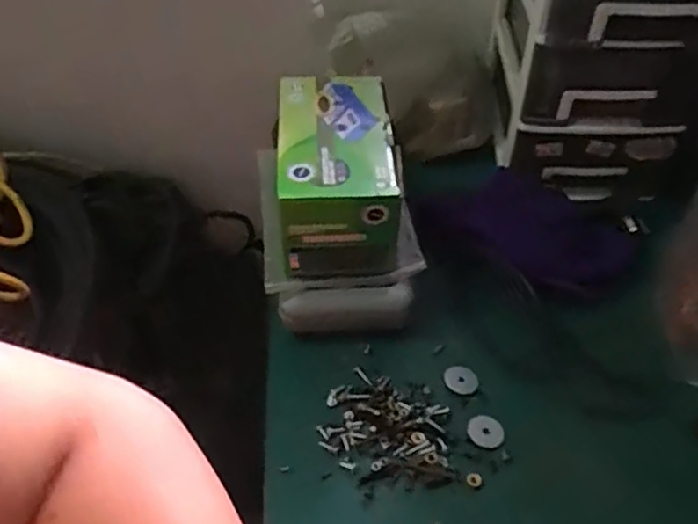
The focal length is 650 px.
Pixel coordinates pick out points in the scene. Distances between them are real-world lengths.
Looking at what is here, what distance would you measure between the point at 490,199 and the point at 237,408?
450 mm

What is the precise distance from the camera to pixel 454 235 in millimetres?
598

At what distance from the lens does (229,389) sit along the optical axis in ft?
2.747

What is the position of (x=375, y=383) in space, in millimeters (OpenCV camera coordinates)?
(24, 107, 569)

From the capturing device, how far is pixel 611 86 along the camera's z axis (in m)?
0.616

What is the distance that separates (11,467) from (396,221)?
38.9cm

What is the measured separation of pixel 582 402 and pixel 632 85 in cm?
30.0

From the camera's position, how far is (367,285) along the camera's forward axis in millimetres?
591

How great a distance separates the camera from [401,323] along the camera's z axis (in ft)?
1.936

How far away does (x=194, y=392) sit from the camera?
2.703 feet

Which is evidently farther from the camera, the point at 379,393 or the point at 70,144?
the point at 70,144

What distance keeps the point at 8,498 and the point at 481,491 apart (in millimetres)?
382

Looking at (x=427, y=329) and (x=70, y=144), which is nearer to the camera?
(x=427, y=329)

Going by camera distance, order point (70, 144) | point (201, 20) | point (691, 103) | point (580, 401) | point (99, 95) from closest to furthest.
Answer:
1. point (580, 401)
2. point (691, 103)
3. point (201, 20)
4. point (99, 95)
5. point (70, 144)

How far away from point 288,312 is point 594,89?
0.362 metres

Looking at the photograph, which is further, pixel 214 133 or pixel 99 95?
pixel 214 133

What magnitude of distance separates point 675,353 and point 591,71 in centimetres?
26.9

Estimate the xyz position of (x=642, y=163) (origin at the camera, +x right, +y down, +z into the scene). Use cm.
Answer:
(30.9, -10.3, 68.0)

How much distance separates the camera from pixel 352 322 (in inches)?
23.18

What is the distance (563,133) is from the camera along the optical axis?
0.662m

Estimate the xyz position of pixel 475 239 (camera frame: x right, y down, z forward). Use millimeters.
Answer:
(117, -21, 598)

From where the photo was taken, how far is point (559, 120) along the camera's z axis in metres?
0.649

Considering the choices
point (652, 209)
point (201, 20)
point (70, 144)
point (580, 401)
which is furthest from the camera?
point (70, 144)
